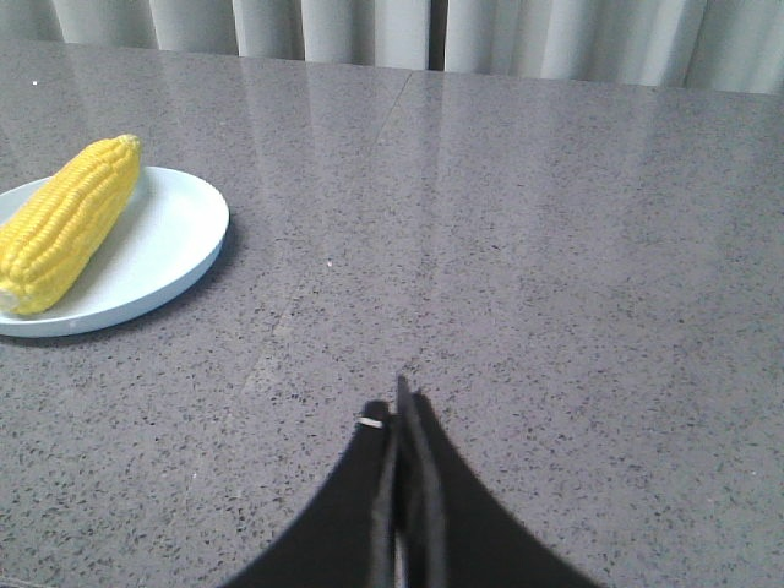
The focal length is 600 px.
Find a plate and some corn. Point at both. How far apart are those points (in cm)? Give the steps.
Plate: pixel (164, 241), depth: about 42.5 cm
Corn: pixel (53, 235), depth: about 36.1 cm
Difference across the image: about 4.2 cm
Depth difference = 42.5 - 36.1 = 6.4 cm
Total distance = sqrt(difference across the image^2 + depth difference^2) = sqrt(4.2^2 + 6.4^2) = 7.7 cm
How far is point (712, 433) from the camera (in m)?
0.30
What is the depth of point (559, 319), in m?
0.36
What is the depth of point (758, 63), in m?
0.66
